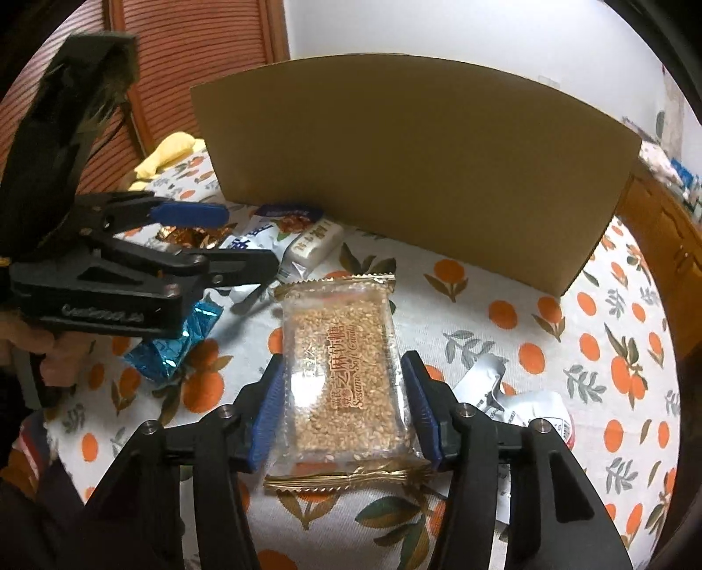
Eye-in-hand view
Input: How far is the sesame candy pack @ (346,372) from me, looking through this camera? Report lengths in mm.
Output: From the lens, the sesame candy pack @ (346,372) is about 108 mm away.
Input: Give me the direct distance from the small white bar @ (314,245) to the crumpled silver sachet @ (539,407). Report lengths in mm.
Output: The small white bar @ (314,245) and the crumpled silver sachet @ (539,407) sit about 156 mm from each other.
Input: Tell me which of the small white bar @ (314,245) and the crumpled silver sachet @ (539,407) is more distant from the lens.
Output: Comparing the small white bar @ (314,245) with the crumpled silver sachet @ (539,407), the object at greater depth is the small white bar.
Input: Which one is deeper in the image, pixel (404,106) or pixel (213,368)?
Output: Checking pixel (213,368) against pixel (404,106), the farther from the camera turns out to be pixel (213,368).
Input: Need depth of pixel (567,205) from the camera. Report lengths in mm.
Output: Pixel (567,205) lies at roughly 99 mm from the camera.
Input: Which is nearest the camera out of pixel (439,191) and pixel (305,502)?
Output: Of pixel (439,191) and pixel (305,502), the shallower in depth is pixel (305,502).
